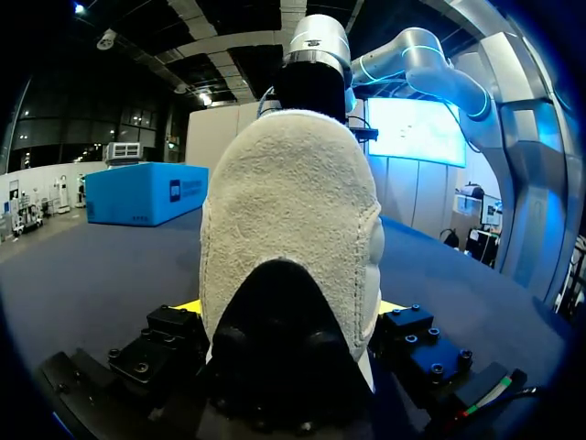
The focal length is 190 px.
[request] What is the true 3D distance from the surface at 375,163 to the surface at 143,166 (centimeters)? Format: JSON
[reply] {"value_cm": 213.1}
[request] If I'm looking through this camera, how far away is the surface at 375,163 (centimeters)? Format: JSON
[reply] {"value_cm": 194.0}
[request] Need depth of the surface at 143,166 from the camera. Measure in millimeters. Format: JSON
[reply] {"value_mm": 310}
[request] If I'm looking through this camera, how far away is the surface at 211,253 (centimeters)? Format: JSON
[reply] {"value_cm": 6.1}
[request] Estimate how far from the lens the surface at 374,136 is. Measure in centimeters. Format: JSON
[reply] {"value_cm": 17.8}
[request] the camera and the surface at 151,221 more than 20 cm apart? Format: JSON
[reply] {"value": true}
